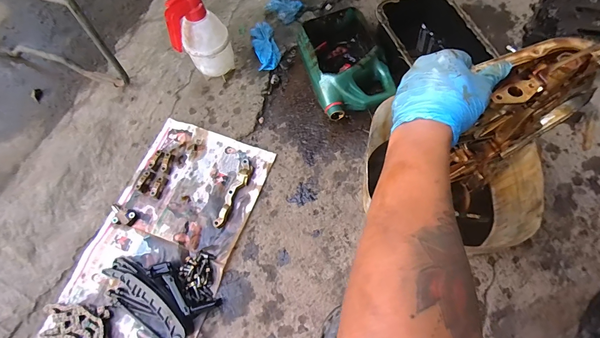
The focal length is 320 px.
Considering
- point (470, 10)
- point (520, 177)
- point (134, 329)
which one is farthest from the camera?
point (470, 10)

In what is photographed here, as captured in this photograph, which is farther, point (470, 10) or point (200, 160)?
point (470, 10)

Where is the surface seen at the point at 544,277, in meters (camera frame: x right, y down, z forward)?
(0.481, 0.214, 0.626)

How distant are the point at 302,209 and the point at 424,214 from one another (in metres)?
0.535

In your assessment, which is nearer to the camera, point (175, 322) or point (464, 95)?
point (464, 95)

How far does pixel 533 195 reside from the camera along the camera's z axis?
557mm

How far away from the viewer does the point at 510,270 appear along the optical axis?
2.087 feet

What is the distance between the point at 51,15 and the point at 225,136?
0.732m

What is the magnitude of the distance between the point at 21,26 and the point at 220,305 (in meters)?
1.055

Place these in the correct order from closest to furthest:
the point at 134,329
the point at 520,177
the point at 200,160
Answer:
the point at 520,177
the point at 134,329
the point at 200,160

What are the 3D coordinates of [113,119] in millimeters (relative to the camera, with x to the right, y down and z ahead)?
(-492, -129, 840)

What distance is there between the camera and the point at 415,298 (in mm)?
172

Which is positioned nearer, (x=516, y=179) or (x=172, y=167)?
(x=516, y=179)

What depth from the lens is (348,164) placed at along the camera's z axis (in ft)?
2.540

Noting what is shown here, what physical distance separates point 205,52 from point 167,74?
22.1 cm

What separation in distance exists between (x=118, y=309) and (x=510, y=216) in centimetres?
82.9

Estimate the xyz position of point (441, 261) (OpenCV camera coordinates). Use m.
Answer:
(0.086, 0.056, 0.194)

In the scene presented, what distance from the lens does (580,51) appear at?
35.2 centimetres

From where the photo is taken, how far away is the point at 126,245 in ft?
2.380

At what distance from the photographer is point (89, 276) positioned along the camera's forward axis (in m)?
0.708

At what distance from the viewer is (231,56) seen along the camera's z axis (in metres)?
0.840

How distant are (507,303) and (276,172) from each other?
55.4 centimetres

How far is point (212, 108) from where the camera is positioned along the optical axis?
86.8cm
